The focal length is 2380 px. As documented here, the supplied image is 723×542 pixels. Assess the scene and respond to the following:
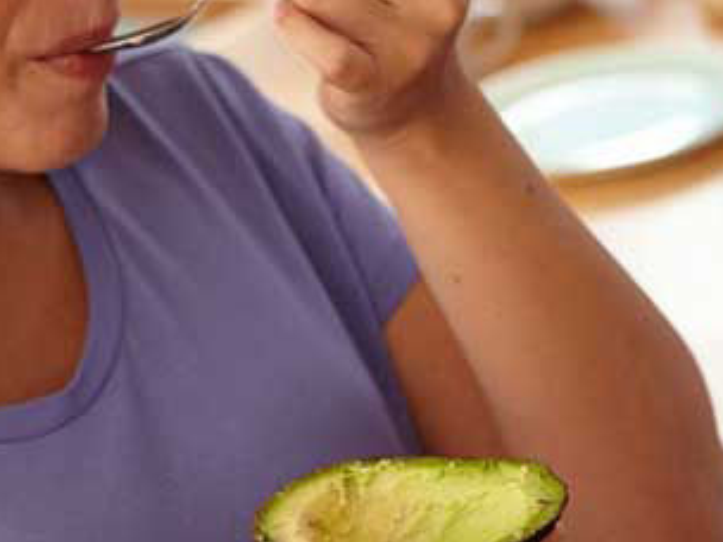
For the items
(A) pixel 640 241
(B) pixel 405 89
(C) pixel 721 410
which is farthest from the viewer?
(A) pixel 640 241

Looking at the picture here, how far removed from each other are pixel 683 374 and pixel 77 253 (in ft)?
1.21

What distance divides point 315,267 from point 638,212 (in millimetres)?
731

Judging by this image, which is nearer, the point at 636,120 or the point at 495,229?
the point at 495,229

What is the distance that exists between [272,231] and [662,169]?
0.85 meters

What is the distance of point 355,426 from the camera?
1.37 metres

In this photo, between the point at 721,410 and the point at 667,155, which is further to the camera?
the point at 667,155

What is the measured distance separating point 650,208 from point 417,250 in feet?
2.60

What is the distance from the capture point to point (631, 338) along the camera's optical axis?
4.61 feet

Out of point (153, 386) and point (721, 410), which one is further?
point (721, 410)

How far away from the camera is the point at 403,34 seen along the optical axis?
126cm

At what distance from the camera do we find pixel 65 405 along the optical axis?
129 centimetres

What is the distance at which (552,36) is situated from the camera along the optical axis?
258cm

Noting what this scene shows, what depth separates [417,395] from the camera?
149 centimetres

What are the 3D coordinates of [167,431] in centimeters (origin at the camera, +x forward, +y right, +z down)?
(132, -11, 9)

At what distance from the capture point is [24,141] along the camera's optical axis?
4.05ft

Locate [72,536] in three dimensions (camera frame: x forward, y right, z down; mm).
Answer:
(1257, -153, 140)

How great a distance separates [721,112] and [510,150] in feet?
3.00

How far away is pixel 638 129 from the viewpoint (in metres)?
2.27

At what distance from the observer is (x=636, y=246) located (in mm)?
2080

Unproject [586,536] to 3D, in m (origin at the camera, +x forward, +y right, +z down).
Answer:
(1.43, 0.13, 0.16)

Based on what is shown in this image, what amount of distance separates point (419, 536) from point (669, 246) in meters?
0.91

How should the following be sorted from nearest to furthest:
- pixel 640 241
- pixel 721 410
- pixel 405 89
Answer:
pixel 405 89 → pixel 721 410 → pixel 640 241
